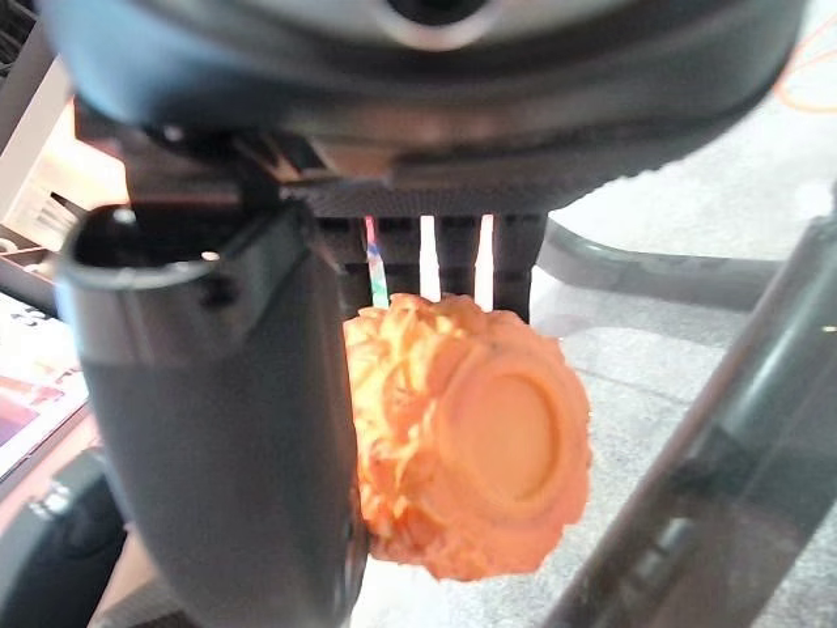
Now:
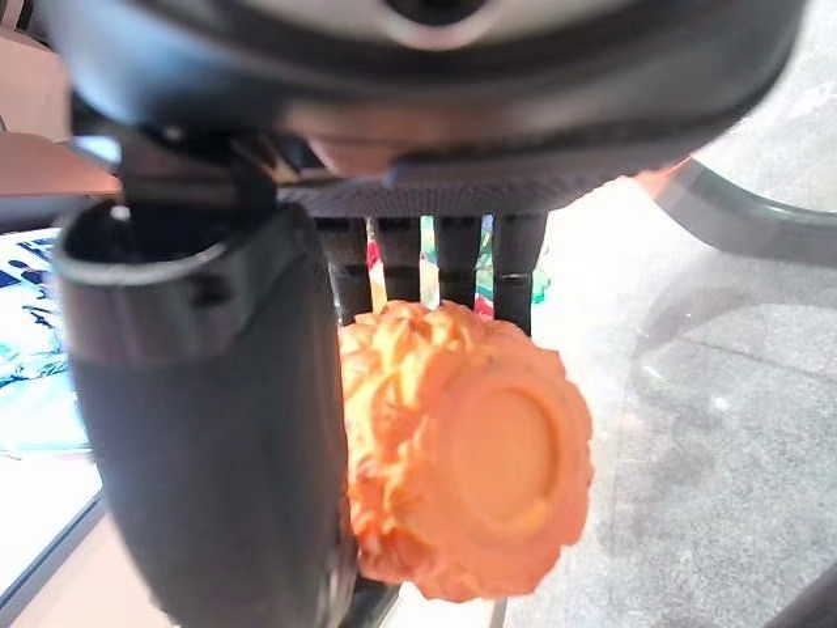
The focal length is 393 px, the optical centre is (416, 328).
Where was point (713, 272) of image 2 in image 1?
[559, 301]
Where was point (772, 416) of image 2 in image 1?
[604, 423]
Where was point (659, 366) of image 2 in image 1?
hidden
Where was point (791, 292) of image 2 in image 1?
[614, 317]
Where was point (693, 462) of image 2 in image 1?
hidden
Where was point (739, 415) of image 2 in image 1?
hidden
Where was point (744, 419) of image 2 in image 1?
hidden
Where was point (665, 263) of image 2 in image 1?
hidden
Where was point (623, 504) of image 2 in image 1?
hidden
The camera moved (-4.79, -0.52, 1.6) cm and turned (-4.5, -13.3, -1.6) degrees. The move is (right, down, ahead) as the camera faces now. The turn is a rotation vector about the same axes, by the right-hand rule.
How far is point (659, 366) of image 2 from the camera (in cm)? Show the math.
In image 1: hidden, so can't triangulate
Estimated depth ~ 66.5 cm
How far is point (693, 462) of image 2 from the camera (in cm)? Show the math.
In image 1: hidden, so can't triangulate
Estimated depth ~ 53.9 cm
